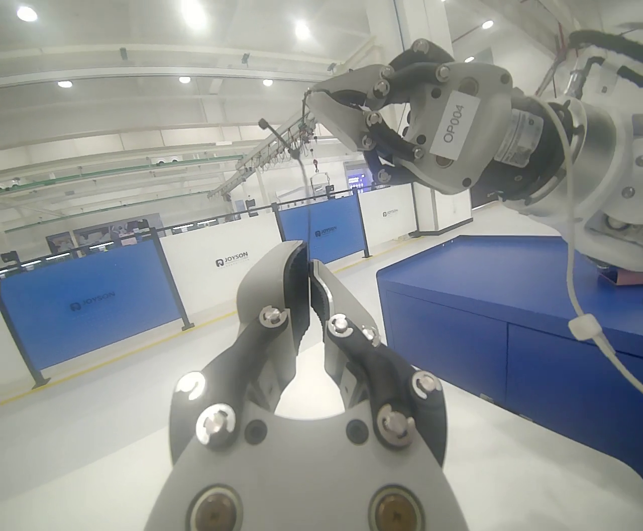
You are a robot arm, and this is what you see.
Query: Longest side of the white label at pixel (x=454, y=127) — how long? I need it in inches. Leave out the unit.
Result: 1.4
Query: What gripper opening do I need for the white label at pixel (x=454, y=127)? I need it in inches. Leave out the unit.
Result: 0.7
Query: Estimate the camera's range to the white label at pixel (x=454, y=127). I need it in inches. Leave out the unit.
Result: 5.5
